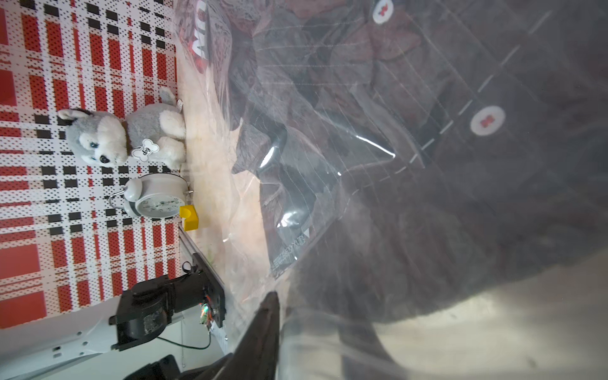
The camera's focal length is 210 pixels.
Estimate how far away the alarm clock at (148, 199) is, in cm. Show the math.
Real span: about 9.5 cm
Edges: (148, 174), (148, 217)
Span in the image = 217 - 174 = 43 px
Depth = focal length * real span / span in the image = 210 * 9.5 / 43 = 46.4 cm
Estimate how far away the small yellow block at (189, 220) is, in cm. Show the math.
Real span: about 6.0 cm
Edges: (185, 205), (192, 229)
Span in the image = sqrt((192 - 185)^2 + (229 - 205)^2) = 25 px
Depth = focal length * real span / span in the image = 210 * 6.0 / 25 = 50.4 cm
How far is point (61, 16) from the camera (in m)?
0.492
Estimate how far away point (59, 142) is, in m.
0.511
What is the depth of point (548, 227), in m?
0.080
